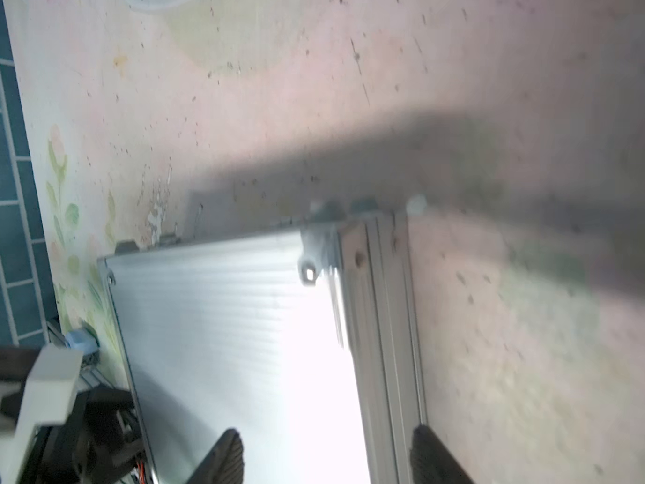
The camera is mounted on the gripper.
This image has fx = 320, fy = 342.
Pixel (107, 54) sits 285 mm from the camera.
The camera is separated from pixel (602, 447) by 128 mm.
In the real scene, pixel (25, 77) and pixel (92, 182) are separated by 189 mm, point to point.
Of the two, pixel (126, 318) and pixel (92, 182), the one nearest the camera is pixel (126, 318).
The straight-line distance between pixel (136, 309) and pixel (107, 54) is 230 mm.
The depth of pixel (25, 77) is 400 mm.
